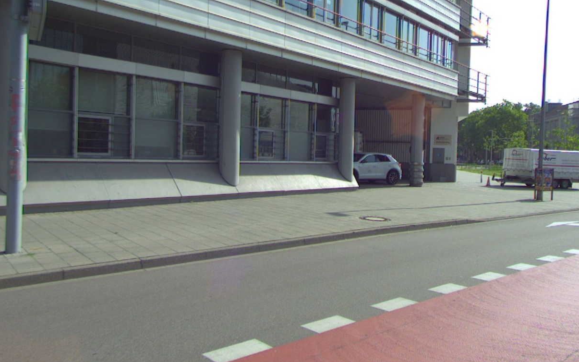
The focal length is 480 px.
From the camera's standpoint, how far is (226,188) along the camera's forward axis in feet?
45.4

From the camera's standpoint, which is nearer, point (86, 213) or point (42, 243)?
point (42, 243)

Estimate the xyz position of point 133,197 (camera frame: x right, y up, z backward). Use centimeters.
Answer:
(-381, -37, -1160)

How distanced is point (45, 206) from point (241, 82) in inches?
254

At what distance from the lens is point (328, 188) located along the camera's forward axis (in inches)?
686

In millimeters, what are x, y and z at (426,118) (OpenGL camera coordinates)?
(6639, 2929, -23047)

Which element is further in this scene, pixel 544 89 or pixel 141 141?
pixel 544 89

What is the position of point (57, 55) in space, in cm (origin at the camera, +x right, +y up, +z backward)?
(-534, 279, -1082)

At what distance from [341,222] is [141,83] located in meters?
6.75

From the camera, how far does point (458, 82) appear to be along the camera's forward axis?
93.1 ft

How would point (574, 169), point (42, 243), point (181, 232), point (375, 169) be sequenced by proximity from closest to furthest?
point (42, 243) → point (181, 232) → point (375, 169) → point (574, 169)

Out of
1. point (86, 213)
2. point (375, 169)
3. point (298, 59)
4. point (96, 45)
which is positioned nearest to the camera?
point (86, 213)

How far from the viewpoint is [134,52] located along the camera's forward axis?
1241 cm

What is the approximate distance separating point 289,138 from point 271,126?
93 centimetres

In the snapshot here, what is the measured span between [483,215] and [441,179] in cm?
1567

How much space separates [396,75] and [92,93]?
40.7 feet

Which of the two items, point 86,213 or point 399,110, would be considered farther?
point 399,110

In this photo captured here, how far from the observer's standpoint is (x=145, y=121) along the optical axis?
12.9 m

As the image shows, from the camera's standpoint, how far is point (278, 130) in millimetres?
16628

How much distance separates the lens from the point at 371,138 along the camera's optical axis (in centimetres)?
2979

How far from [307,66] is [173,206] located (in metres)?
7.56

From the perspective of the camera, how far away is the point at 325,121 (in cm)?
2037

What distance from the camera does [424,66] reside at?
70.8 feet
